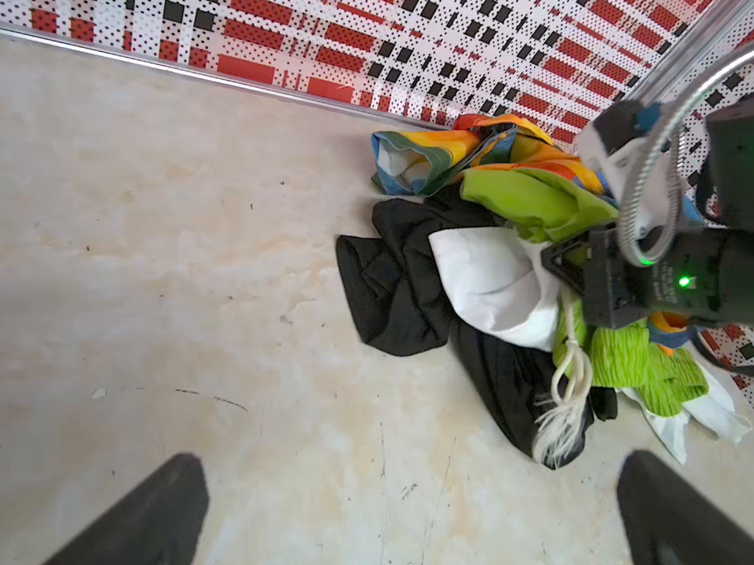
Prompt: Taking x to grow rightward, would the offset dx = x_object - x_centre for the black fabric seen at (508, 370) be negative or positive?
Response: positive

Prompt: If someone looks at this photo as it is, which side, left or right, should they search for the black fabric seen at (508, 370)?
Response: right

